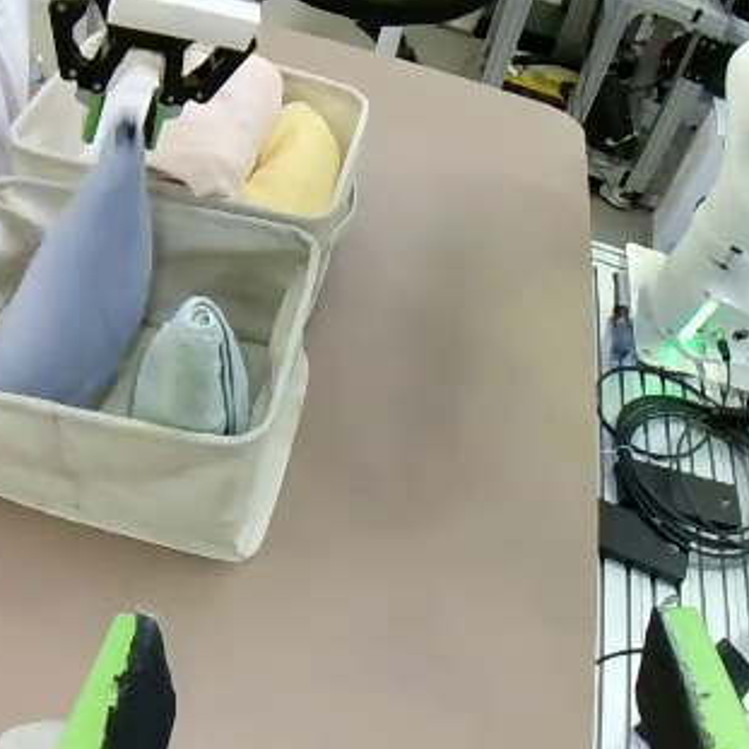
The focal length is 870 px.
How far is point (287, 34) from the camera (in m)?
1.124
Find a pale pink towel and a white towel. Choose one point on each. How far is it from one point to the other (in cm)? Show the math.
Pale pink towel: pixel (208, 145), depth ~ 66.4 cm
White towel: pixel (191, 379), depth ~ 51.0 cm
Offset across the image ~ 19.0 cm
Depth offset = 66.4 - 51.0 = 15.4 cm
Straight-line distance = sqrt(offset across the image**2 + depth offset**2) = sqrt(19.0**2 + 15.4**2) = 24.5 cm
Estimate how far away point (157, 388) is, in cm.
52.4
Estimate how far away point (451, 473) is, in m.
0.711
